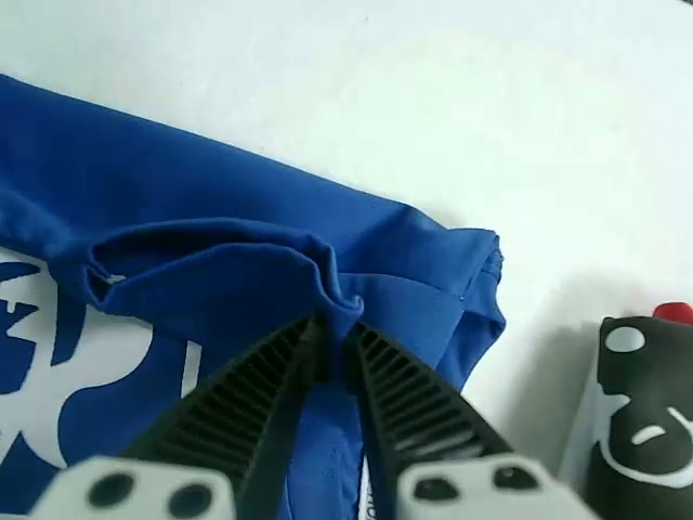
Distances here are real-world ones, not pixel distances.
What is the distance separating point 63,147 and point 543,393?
18.6 cm

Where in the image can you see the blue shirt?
(218,261)

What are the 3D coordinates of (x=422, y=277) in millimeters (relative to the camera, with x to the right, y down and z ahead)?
(21, 6, 159)

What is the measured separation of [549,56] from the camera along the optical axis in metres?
0.211

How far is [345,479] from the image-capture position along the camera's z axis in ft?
0.488

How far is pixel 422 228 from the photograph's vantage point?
0.170 m

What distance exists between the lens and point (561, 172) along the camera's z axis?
0.656 ft

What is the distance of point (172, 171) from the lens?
161mm

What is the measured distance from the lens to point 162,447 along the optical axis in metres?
0.083

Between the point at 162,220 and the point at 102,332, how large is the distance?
0.040m

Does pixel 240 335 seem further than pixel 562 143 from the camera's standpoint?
No

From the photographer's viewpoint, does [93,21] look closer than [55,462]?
No

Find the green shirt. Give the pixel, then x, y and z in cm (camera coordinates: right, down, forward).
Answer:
(639, 424), at (8.3, 4.8, 14.4)

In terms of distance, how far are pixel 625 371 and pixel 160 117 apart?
179mm

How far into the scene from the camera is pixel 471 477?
0.075 m

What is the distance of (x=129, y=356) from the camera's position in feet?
0.503

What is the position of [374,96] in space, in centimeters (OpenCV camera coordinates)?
(0.7, -6.4, 19.2)

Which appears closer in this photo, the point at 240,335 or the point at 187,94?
the point at 240,335

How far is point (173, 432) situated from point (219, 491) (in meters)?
0.021
